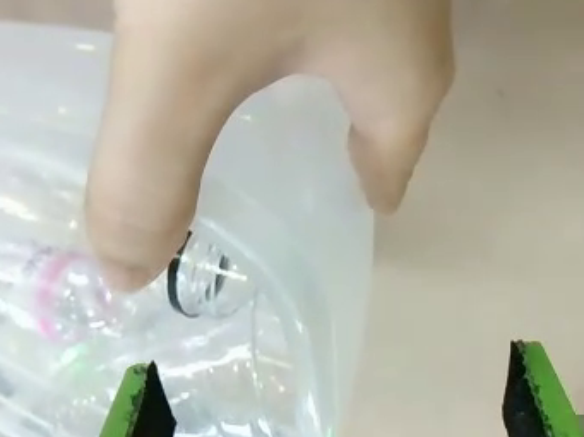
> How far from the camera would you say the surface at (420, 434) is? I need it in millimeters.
~509 mm
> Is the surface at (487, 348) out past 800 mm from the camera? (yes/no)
No
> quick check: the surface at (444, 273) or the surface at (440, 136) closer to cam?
The surface at (440, 136)
